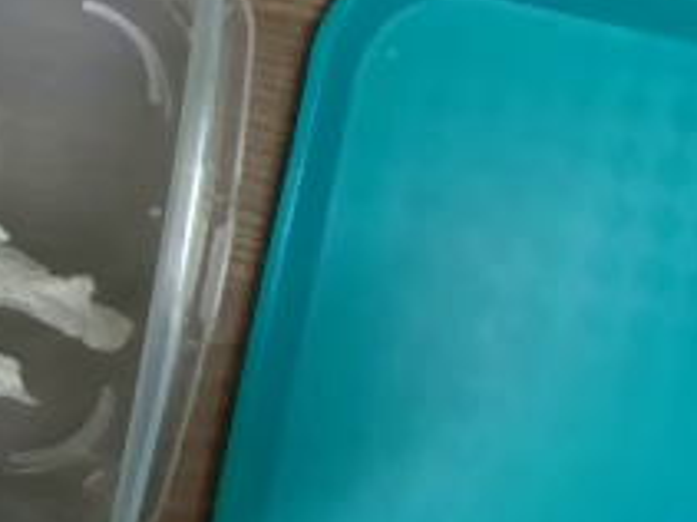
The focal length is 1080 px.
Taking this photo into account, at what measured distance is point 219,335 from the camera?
0.346 meters

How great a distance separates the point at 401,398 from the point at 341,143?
3.33 inches

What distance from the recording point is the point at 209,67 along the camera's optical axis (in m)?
0.245

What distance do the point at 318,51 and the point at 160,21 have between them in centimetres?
5.1

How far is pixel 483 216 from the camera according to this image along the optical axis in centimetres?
35.2

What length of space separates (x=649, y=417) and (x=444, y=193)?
0.332ft

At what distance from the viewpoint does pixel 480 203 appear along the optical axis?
1.154 feet

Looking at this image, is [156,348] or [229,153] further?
[229,153]

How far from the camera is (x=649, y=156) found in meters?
0.356

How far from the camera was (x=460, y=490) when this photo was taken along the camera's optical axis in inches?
13.78

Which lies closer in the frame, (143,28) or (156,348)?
(156,348)

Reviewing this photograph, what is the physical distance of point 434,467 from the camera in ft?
1.147

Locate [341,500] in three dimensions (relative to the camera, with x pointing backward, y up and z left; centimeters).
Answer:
(-34.7, -7.8, 0.2)

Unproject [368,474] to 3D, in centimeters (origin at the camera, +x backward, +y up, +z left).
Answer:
(-34.8, -7.0, -0.7)

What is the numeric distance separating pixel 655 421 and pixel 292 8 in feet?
0.592

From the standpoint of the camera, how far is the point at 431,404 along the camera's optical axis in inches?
13.78

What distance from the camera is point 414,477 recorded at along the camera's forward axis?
1.146 ft

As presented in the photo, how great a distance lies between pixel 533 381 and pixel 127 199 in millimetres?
144

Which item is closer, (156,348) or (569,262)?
(156,348)

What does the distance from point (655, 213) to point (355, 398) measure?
11.7cm

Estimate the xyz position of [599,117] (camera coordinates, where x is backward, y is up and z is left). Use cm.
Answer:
(-35.5, 4.7, -8.2)
